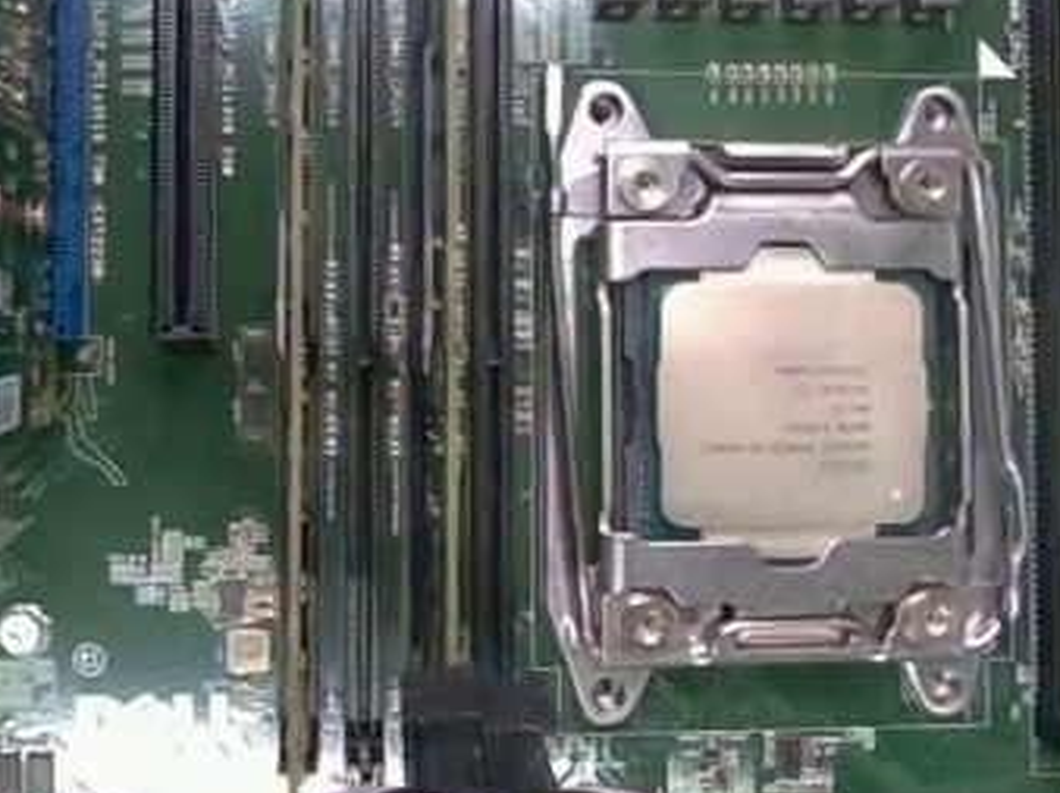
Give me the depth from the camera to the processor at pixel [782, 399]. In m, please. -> about 0.196 m
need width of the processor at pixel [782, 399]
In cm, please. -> about 4.4 cm
